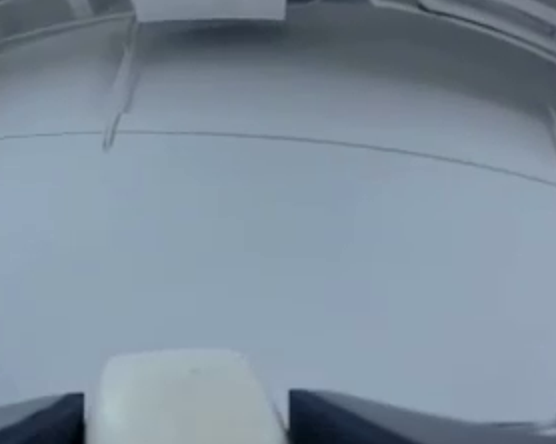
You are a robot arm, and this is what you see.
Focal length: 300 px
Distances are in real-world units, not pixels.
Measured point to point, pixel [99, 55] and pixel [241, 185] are 1.3 m apart.
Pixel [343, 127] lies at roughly 1.4 m from the camera.
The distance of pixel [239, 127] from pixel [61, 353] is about 1.2 m.
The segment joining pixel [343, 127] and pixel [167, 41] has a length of 1.1 m.
